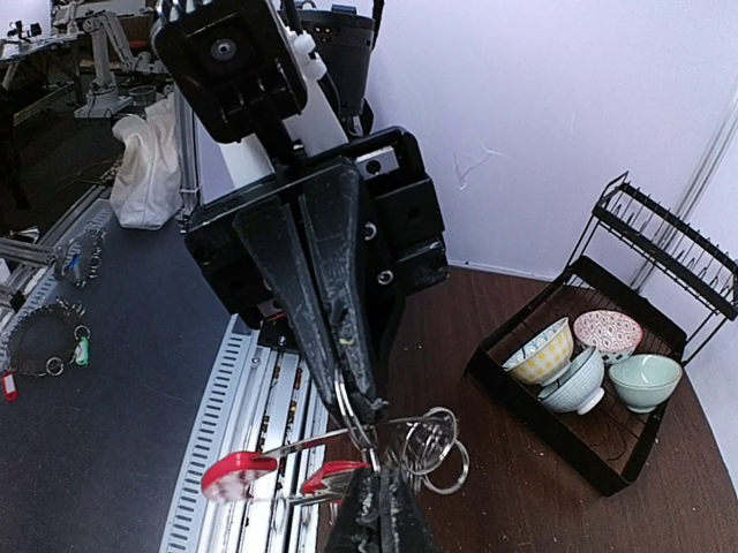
Prompt: How far does the spot at (368, 419) lie from the point of view of this shot?
Response: 3.5 inches.

Prompt: Compared to the spot at (567, 191), how much farther from the lens is the spot at (120, 148)?
Response: 67.0 inches.

Prompt: How far do you reckon the spot at (660, 524) is from the spot at (532, 318)?
Response: 16.1 inches.

Prompt: Say how far the spot at (678, 201) is from the spot at (368, 419).
Response: 35.7 inches.

Prompt: Identify the one closer to the camera: the spot at (321, 48) or the spot at (532, 318).
Response: The spot at (321, 48).

Prompt: Depth-wise, the spot at (660, 524) or the spot at (678, 201): which comes first?
Response: The spot at (660, 524).

Prompt: How long would a straight line from the spot at (567, 191) to the spot at (120, 148) be?
Response: 115.0 inches.

